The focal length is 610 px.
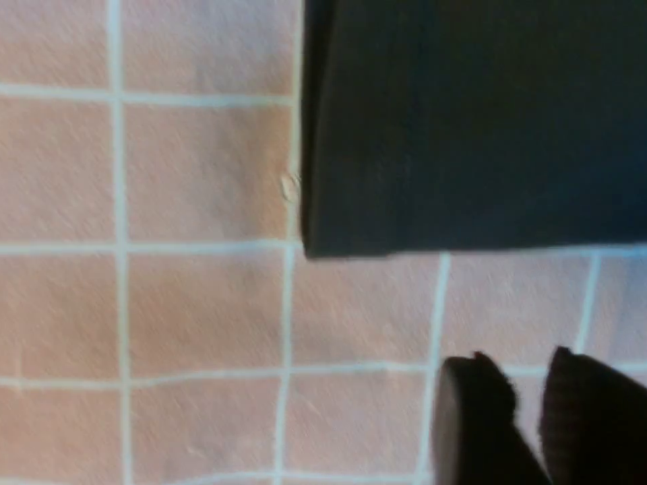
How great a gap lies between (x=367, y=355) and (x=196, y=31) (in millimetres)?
104

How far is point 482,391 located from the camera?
101mm

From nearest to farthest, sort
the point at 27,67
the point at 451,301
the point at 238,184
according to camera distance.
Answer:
1. the point at 27,67
2. the point at 238,184
3. the point at 451,301

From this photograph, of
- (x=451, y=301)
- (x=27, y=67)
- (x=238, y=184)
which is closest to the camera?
(x=27, y=67)

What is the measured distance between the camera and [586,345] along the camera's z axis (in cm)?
19.7

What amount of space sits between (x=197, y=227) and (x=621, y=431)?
0.353 ft

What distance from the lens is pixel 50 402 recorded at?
17.2 cm

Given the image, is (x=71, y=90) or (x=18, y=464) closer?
(x=71, y=90)

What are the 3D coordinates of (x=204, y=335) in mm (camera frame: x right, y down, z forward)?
(-34, 27, 173)

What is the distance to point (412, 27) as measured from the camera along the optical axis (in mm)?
151

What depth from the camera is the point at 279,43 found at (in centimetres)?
14.9

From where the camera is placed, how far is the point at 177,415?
0.181 m

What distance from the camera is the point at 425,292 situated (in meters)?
0.182

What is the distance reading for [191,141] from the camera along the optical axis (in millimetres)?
153

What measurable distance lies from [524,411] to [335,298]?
0.077 meters

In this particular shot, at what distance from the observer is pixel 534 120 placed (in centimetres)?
16.6

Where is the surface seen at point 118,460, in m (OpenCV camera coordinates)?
(-0.062, 0.066, 0.182)

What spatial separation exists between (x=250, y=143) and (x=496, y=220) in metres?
0.073

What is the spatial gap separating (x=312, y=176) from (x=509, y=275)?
6.8 centimetres

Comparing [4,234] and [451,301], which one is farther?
[451,301]

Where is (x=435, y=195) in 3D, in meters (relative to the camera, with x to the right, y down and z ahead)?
(0.031, -0.013, 0.170)
